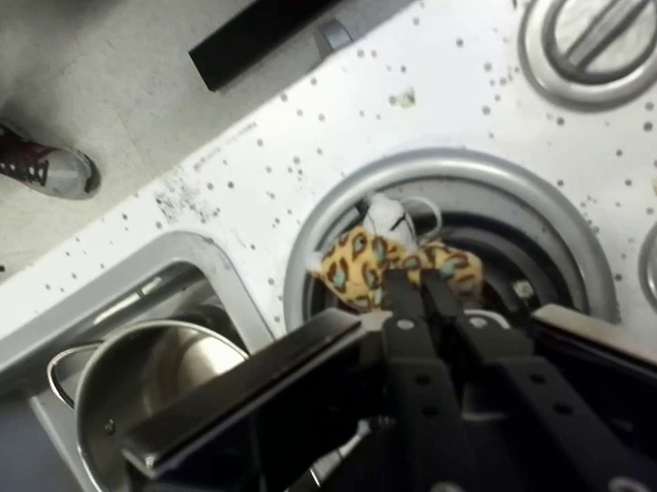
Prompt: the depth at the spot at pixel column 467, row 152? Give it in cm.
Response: 20.3 cm.

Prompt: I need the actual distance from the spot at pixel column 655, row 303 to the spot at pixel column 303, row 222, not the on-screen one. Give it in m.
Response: 0.147 m.

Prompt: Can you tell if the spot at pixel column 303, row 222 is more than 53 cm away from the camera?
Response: No.

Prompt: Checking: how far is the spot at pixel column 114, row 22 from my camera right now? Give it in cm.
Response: 84.6 cm.

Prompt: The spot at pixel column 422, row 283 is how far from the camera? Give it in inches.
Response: 6.2 in.

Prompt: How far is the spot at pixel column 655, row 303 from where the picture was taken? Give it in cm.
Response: 19.4 cm.

